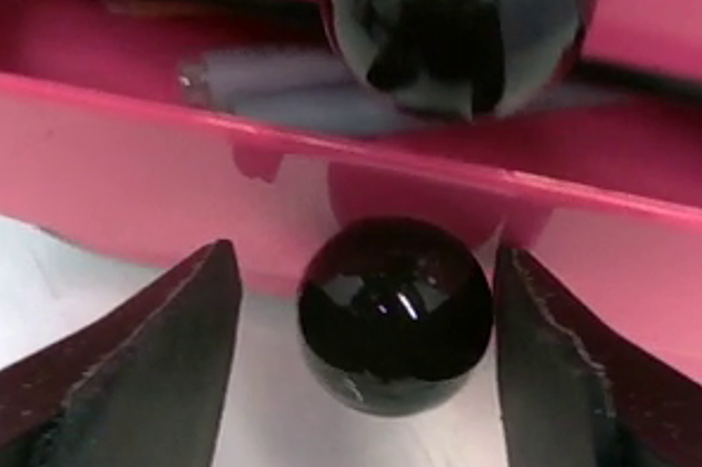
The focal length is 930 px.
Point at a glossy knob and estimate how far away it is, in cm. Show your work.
Position in the image: (397, 314)
Edge pixels: (396, 219), (396, 413)
Span in the image = 413 - 219 = 194 px
Real span ~ 3.0 cm
Distance from the camera = focal length * real span / span in the image = 930 * 3.0 / 194 = 14.4 cm
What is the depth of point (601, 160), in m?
0.154
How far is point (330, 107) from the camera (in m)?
0.136
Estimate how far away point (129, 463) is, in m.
0.092
